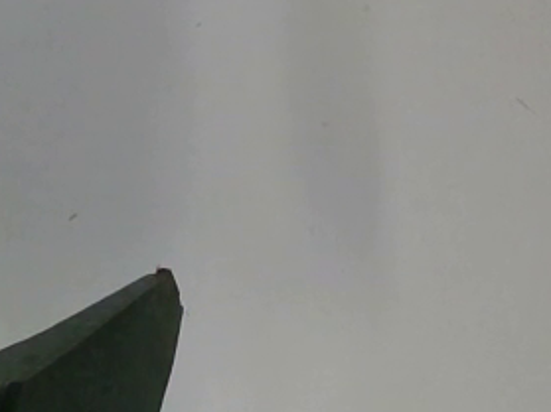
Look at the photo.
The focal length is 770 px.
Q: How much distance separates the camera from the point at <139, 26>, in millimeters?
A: 302mm
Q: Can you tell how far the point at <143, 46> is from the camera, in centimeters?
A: 30.2cm
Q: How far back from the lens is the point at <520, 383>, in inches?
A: 12.9in
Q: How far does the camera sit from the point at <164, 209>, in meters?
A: 0.306m
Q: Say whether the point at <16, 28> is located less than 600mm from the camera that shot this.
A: yep
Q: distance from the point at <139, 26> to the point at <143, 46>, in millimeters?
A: 8mm
